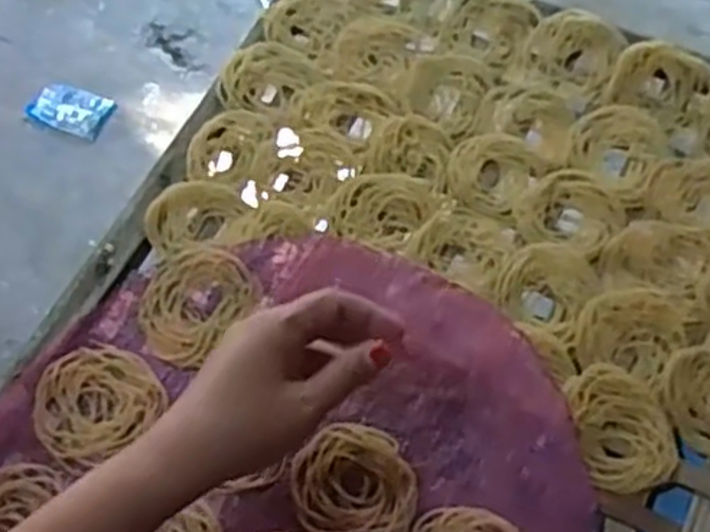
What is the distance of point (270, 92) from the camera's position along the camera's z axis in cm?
66.6

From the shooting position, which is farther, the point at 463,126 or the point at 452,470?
the point at 463,126

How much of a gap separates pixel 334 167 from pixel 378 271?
0.280 feet

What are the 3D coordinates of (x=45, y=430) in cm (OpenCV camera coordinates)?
(-18.5, 9.8, 52.6)

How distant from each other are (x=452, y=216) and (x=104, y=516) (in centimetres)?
32.6

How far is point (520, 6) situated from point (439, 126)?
123mm

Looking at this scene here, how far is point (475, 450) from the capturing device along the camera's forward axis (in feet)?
1.805

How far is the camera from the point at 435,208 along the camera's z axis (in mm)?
628

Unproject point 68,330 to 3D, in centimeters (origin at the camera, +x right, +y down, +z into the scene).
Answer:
(-18.0, 4.0, 55.9)

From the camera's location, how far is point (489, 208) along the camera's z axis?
63.4 cm

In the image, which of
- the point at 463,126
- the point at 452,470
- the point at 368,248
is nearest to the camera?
the point at 452,470

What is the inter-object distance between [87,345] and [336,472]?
0.175m

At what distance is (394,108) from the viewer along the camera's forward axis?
666 mm

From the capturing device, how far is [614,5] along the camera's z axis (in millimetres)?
2110

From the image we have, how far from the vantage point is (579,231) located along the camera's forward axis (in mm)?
630

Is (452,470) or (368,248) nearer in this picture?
(452,470)

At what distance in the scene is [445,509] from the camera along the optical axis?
0.530 meters

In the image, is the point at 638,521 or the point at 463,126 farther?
the point at 463,126

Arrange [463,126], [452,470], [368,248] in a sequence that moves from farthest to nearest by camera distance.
[463,126] → [368,248] → [452,470]

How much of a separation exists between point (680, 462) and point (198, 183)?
0.344 m

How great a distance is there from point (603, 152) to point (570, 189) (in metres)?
0.039

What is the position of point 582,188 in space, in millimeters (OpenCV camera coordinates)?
(148, -50, 645)

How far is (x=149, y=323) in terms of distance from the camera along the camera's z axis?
571 millimetres
